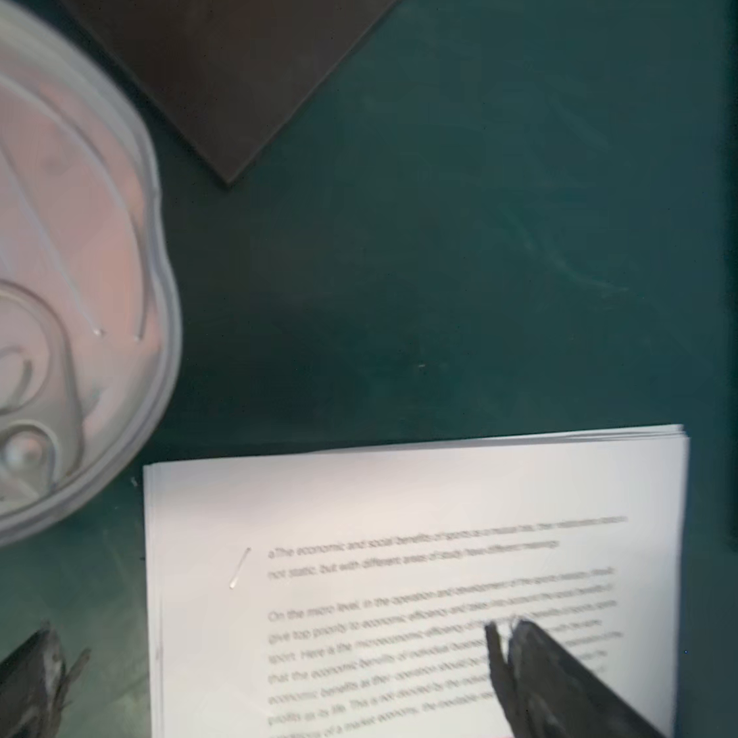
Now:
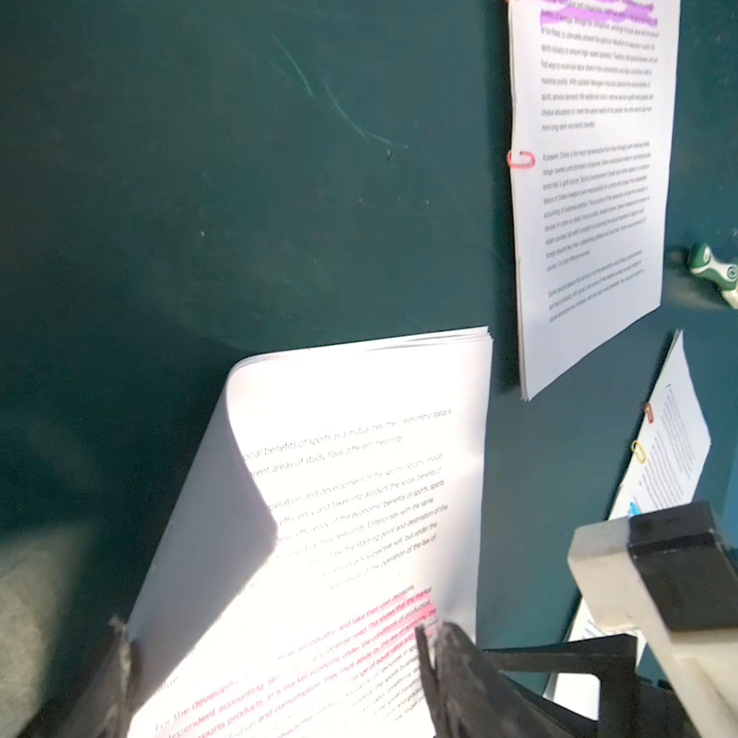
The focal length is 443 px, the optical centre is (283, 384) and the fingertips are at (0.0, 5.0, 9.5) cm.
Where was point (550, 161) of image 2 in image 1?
out of view
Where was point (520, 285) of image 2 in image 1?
out of view
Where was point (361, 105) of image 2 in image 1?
[581, 255]
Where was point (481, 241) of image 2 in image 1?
[712, 380]
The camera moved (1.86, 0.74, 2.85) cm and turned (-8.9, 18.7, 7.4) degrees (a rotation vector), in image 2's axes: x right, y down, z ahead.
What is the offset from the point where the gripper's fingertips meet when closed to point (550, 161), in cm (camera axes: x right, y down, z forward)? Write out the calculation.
Match in image 1: out of view, so can't triangulate
Estimated depth ≈ 22.1 cm
Right of the camera ≈ 13.3 cm
Down from the camera ≈ -10.5 cm
From the fingertips = (right, down, depth) - fingertips = (13.3, -10.5, 22.1) - (0.0, 5.0, 9.5) = (13.3, -15.5, 12.6) cm
Would the fingertips close on that exact spot? no
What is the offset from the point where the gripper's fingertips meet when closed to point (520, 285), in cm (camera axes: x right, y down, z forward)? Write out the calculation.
Match in image 1: out of view, so can't triangulate
Estimated depth ≈ 21.7 cm
Right of the camera ≈ 11.6 cm
Down from the camera ≈ -4.6 cm
From the fingertips = (right, down, depth) - fingertips = (11.6, -4.6, 21.7) - (0.0, 5.0, 9.5) = (11.6, -9.6, 12.2) cm
Would the fingertips close on that exact spot? no
